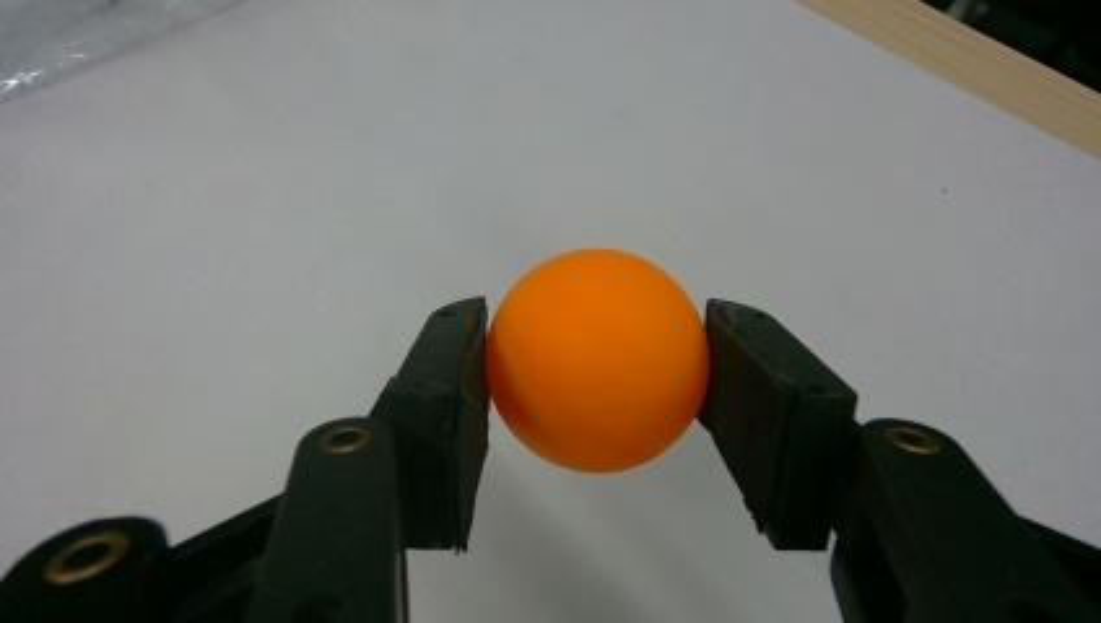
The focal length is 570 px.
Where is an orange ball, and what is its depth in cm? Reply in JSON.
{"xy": [598, 356], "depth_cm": 8.2}
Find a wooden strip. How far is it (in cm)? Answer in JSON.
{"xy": [972, 53], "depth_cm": 31.8}
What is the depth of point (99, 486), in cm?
16.5
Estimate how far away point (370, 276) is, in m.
0.20
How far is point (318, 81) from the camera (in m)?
0.25
